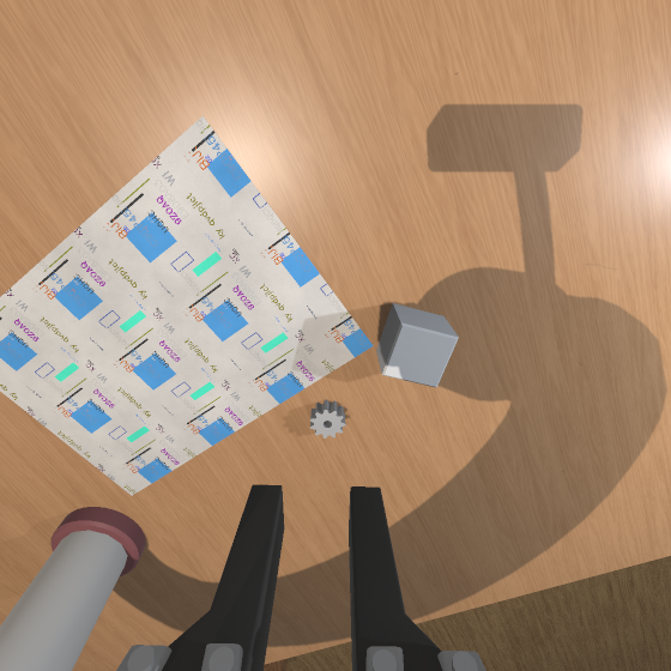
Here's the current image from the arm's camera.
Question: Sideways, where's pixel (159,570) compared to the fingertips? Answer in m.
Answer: left: 0.199

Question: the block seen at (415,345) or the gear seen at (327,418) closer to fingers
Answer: block

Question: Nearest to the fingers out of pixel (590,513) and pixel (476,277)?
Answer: pixel (476,277)

